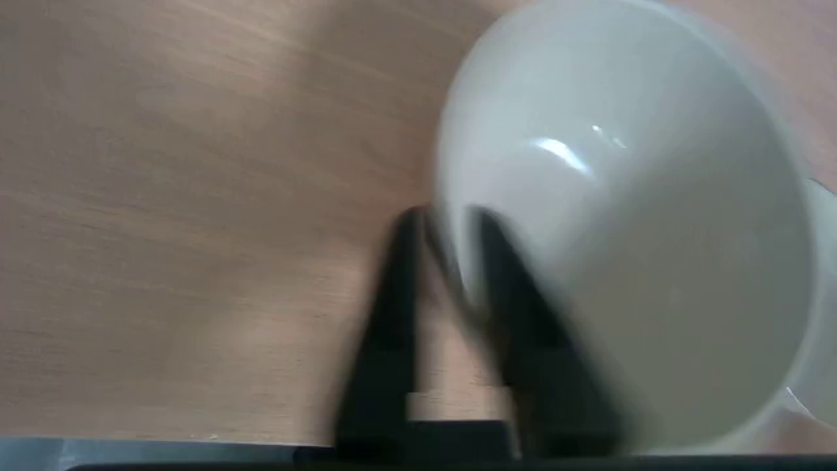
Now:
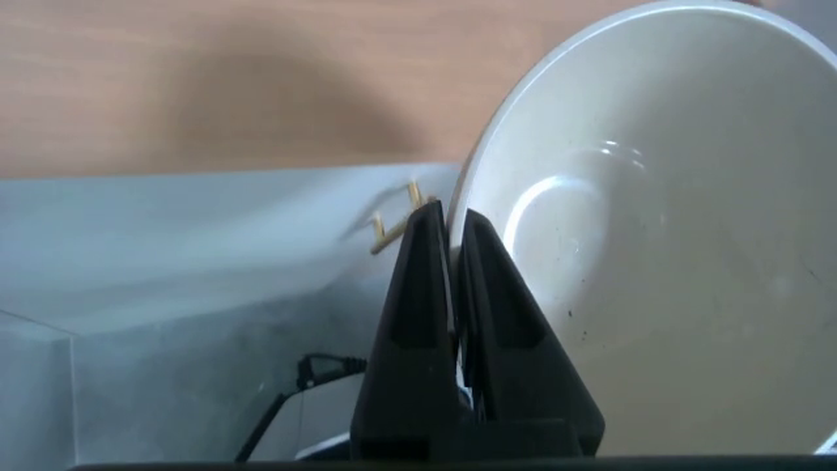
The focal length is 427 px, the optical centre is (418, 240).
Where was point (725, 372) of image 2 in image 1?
out of view
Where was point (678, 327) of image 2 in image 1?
out of view
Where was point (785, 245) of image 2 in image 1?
out of view
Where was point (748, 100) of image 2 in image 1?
out of view
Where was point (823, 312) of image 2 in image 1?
out of view
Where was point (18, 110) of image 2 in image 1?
out of view
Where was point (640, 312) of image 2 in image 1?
out of view
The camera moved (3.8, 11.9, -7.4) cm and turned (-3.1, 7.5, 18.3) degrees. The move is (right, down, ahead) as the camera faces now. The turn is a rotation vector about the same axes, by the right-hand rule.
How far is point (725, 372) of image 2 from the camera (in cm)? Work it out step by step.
In image 1: out of view, so can't triangulate
Estimated depth ≈ 14.5 cm
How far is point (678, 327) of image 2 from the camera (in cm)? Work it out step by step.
In image 1: out of view, so can't triangulate
Estimated depth ≈ 15.8 cm
